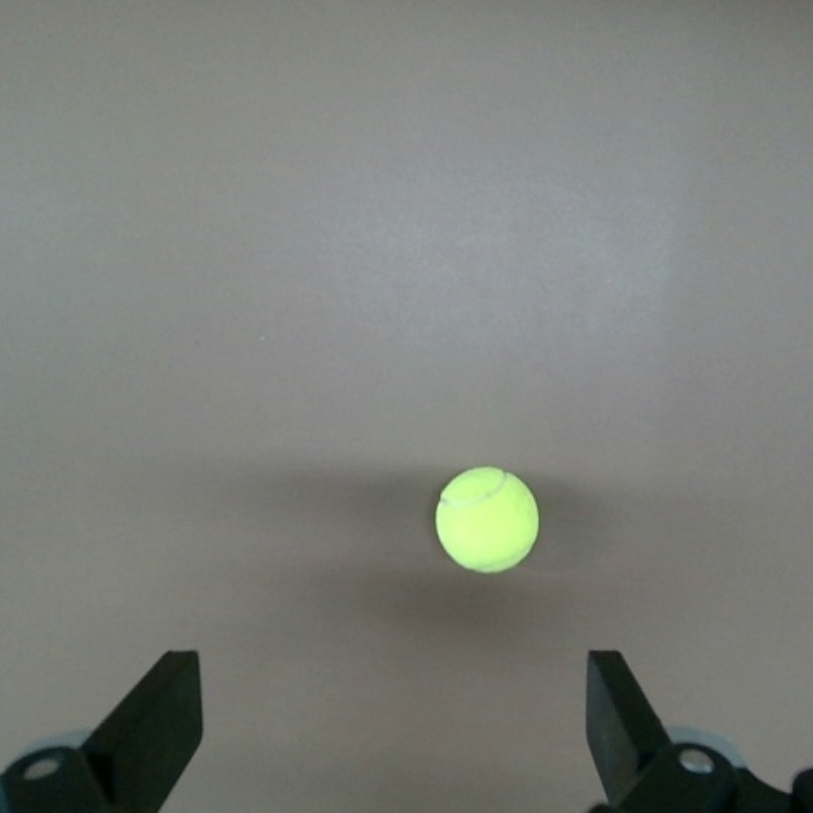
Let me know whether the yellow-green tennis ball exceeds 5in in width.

no

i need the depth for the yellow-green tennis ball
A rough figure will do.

16in

